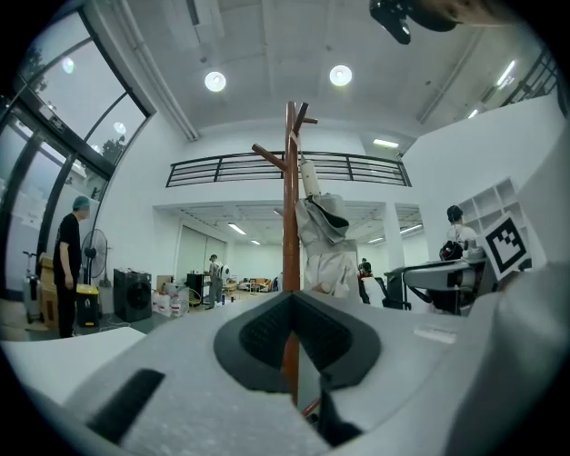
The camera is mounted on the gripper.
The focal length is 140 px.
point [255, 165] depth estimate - 271.7 cm.
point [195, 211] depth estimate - 310.6 cm.
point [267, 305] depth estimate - 8.4 cm.
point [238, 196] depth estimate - 241.4 cm.
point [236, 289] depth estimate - 532.9 cm.
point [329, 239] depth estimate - 19.8 cm.
